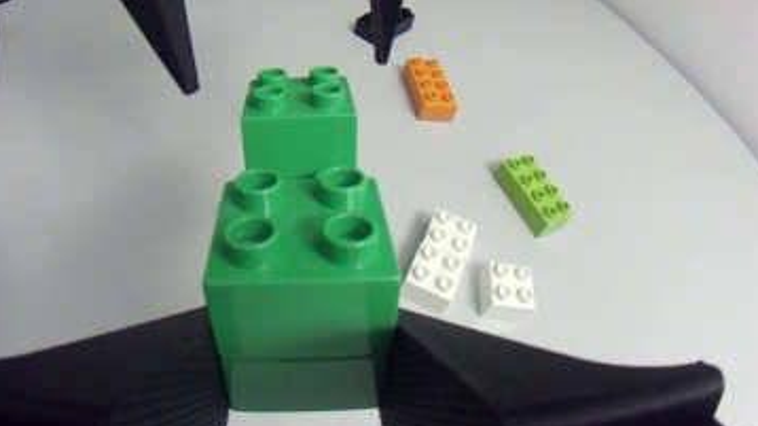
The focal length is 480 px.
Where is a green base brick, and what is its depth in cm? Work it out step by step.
Pixel: (299, 276)
Endpoints: (208, 262), (394, 262)
Size in the image = 394 - 208 = 186 px
True size ≈ 3.0 cm
Distance from the camera = focal length * true size / size in the image = 480 * 3.0 / 186 = 7.7 cm
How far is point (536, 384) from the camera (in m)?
0.046
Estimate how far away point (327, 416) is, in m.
0.239
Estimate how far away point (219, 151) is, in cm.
34.9
